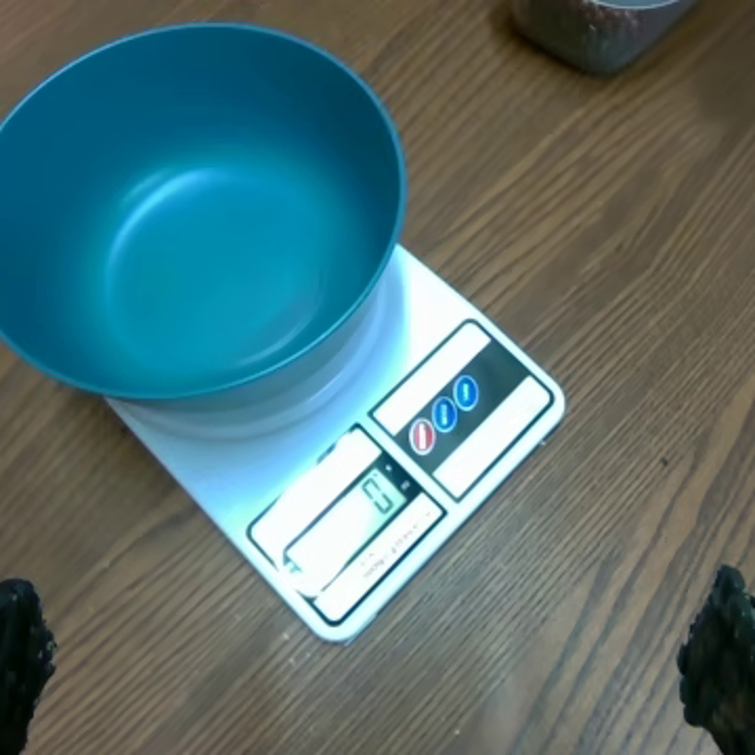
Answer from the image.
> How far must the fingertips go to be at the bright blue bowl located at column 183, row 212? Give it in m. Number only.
0.272
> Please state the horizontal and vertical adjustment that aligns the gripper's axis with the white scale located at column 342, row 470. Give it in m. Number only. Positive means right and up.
(-0.016, -0.094)
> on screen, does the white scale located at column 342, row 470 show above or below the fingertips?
above
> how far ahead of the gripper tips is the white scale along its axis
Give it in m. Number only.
0.178
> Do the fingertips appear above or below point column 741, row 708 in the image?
above
